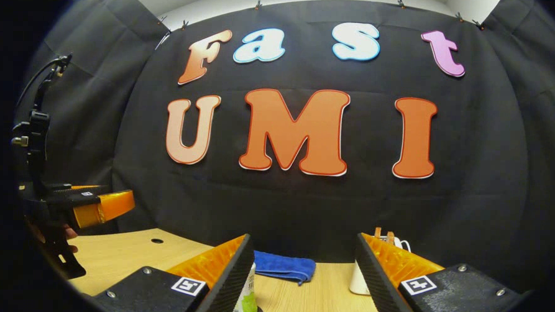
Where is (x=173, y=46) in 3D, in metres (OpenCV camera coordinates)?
(-0.672, -0.740, 0.937)

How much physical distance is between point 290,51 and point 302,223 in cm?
70.9

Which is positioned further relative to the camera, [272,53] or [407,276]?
[272,53]

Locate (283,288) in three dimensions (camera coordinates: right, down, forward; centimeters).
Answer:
(0.1, 40.4, 43.1)

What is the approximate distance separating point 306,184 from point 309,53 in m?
0.547

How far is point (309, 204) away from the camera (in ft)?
1.911

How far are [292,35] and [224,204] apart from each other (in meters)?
0.811

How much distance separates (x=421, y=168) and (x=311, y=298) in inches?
20.43

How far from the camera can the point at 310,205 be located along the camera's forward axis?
0.582m

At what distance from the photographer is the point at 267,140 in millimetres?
636

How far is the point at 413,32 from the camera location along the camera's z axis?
568mm

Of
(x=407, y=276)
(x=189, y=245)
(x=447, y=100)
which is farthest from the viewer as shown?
(x=189, y=245)

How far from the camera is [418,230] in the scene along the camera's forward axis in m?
0.477

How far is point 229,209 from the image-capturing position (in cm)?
65.3

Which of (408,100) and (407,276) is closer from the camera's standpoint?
(407,276)

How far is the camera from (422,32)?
0.556 metres

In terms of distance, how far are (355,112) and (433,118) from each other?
0.275 m

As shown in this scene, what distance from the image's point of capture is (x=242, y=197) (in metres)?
0.641

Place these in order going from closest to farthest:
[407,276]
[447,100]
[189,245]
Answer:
[407,276] < [447,100] < [189,245]

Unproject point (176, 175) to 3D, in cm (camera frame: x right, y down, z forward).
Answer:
(-40.0, 8.8, 72.0)

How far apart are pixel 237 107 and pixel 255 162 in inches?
9.20

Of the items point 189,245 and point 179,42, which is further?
point 179,42

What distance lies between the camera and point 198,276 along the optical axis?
82 millimetres
